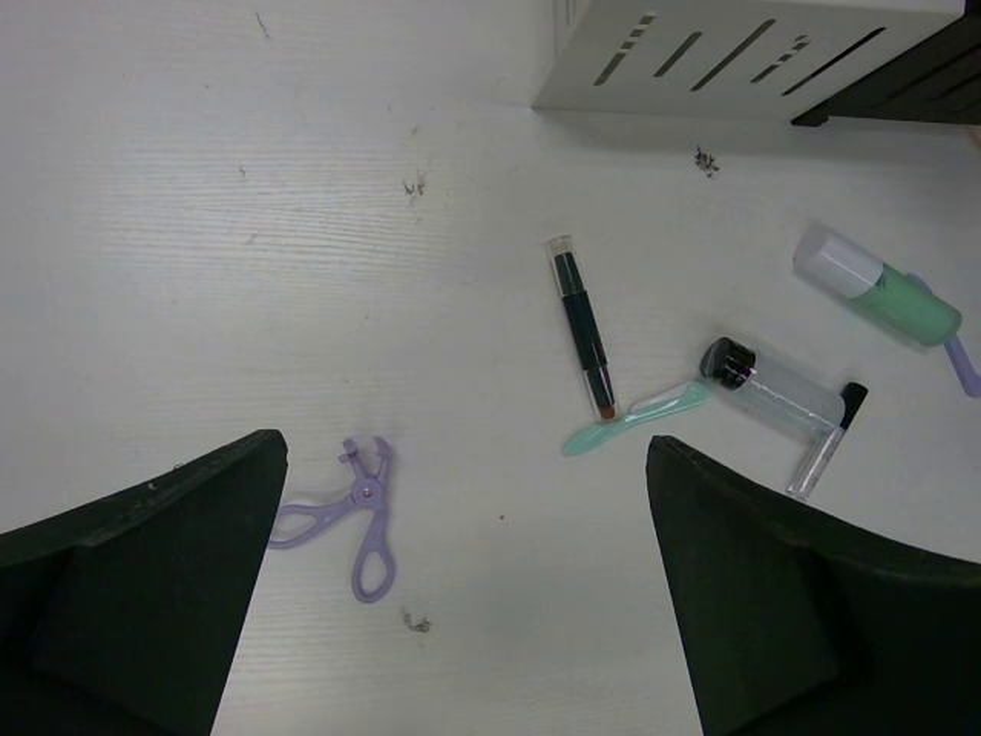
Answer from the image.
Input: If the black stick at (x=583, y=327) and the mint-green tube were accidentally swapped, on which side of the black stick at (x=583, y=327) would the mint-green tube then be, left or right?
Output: left
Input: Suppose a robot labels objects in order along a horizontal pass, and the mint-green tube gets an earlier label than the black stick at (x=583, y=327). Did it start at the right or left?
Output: right
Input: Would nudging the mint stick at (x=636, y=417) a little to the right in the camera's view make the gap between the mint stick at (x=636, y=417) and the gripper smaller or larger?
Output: larger
